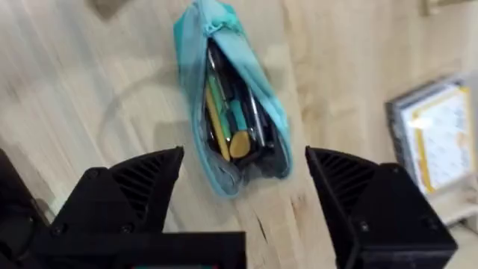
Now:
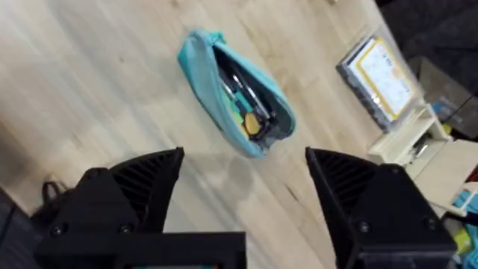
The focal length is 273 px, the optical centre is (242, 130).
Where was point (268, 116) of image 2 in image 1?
[263, 144]
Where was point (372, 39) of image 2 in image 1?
[454, 86]
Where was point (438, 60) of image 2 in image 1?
out of view
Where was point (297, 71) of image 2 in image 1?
[331, 92]
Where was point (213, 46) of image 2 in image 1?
[210, 38]
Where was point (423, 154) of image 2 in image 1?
hidden
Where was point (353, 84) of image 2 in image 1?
[397, 133]
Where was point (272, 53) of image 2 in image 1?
[307, 58]
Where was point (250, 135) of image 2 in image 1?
[232, 158]
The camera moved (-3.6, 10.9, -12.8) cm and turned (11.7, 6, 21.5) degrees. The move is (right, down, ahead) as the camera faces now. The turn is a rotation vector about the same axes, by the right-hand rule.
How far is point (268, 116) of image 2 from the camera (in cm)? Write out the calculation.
Match in image 1: (263, 144)
Lens distortion: small
Corrected for the turn = (263, 144) rotated by (-11.7, -6, -21.5) degrees = (249, 196)
Disparity in y = 196 − 116 = 80 px
Pixels from centre = 196 − 130 = 66 px
Depth = (focal length × move down − pixels from centre × move ahead) ÷ disparity = (273 × 10.9 − 66 × (-12.8)) ÷ 80 = (2975.7 − (-844.8)) ÷ 80 = 3820.5 ÷ 80 = 47.8 cm
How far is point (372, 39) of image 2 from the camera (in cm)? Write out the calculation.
Match in image 1: (454, 86)
Lens distortion: small
Corrected for the turn = (454, 86) rotated by (-11.7, -6, -21.5) degrees = (388, 80)
Disparity in y = 80 − 39 = 41 px
Pixels from centre = 80 − 130 = -50 px
Depth = (focal length × move down − pixels from centre × move ahead) ÷ disparity = (273 × 10.9 − (-50) × (-12.8)) ÷ 41 = (2975.7 − 640) ÷ 41 = 2335.7 ÷ 41 = 57.0 cm
